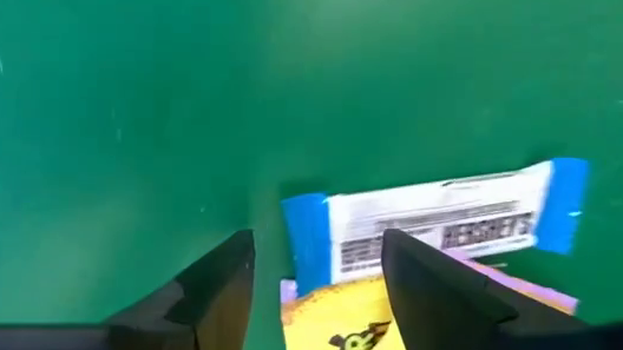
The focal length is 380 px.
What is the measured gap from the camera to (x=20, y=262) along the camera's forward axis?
4.08 inches

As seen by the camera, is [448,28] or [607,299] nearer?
[448,28]

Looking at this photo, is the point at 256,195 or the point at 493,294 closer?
the point at 493,294

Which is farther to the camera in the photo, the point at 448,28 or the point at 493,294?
the point at 448,28

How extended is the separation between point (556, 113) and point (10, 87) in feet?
0.499

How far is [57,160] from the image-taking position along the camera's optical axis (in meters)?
0.095

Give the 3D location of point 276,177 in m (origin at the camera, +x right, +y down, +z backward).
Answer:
(-0.010, 0.001, -0.111)

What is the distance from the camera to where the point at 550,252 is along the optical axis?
147 millimetres

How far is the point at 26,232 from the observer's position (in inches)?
3.96

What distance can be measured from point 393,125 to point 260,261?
58 mm

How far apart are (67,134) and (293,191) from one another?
0.062 metres

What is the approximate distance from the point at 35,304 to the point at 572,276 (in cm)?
19.2

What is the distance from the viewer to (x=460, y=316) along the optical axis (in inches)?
2.70

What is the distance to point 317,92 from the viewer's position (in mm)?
104

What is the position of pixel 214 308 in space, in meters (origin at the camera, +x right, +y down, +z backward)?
(-0.017, 0.023, -0.064)

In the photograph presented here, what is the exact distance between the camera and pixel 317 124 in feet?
0.352

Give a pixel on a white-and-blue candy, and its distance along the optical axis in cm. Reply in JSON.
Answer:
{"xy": [439, 220], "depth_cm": 11.9}

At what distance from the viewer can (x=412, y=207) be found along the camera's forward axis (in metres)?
0.115
